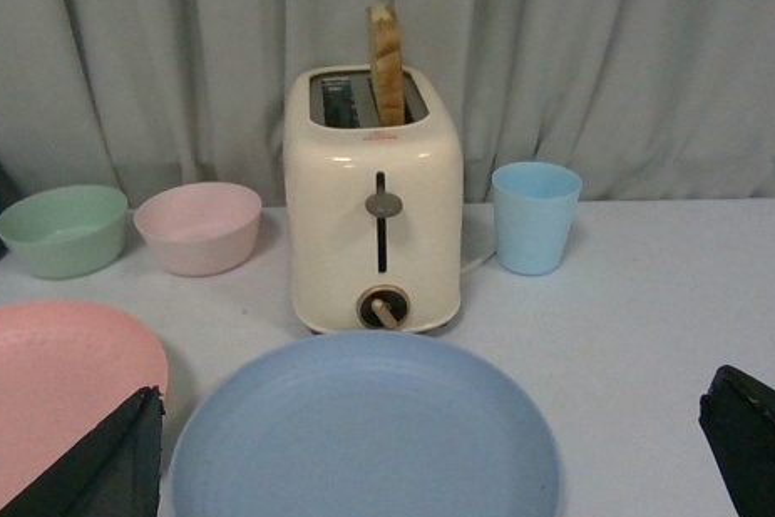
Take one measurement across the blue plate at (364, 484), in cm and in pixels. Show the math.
Actual span ~ 22.7 cm
Edge pixels: (171, 483), (559, 483)
Apparent span = 559 - 171 = 388 px
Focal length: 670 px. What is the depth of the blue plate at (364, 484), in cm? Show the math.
Depth = focal length * actual span / apparent span = 670 * 22.7 / 388 = 39.2 cm
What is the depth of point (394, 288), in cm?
49.0
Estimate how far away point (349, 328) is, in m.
0.511
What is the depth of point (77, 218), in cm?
69.3
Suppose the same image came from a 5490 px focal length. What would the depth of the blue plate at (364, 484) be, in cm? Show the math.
Depth = focal length * actual span / apparent span = 5490 * 22.7 / 388 = 321.2 cm
